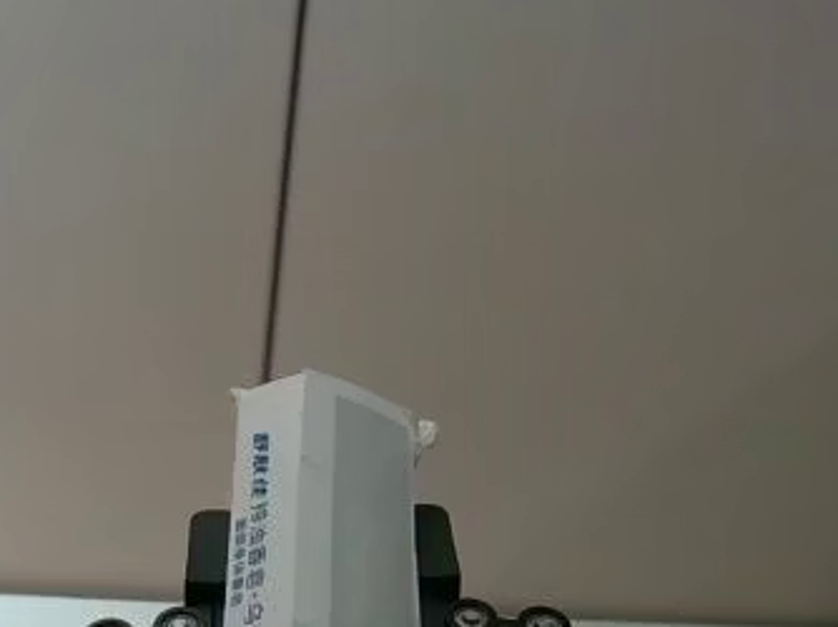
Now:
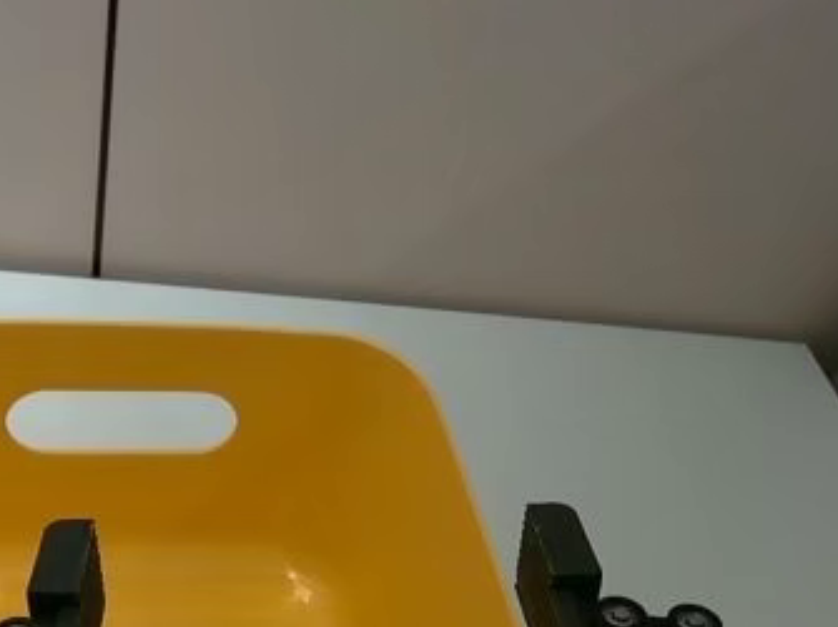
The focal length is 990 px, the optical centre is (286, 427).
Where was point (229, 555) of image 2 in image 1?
out of view
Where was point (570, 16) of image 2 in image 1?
[613, 391]
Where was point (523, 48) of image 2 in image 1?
[579, 415]
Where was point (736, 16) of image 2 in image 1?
[746, 382]
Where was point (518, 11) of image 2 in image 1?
[572, 390]
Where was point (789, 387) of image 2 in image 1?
out of view
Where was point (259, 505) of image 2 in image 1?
out of view
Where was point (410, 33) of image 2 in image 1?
[489, 410]
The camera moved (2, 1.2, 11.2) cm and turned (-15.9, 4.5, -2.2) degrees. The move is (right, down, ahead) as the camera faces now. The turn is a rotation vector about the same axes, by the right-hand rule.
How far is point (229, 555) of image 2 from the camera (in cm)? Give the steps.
Same point in image 1: out of view, so can't triangulate
Depth by eye ≈ 41.2 cm
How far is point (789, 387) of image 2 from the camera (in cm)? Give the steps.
Same point in image 1: out of view, so can't triangulate
Depth by eye ≈ 60.4 cm
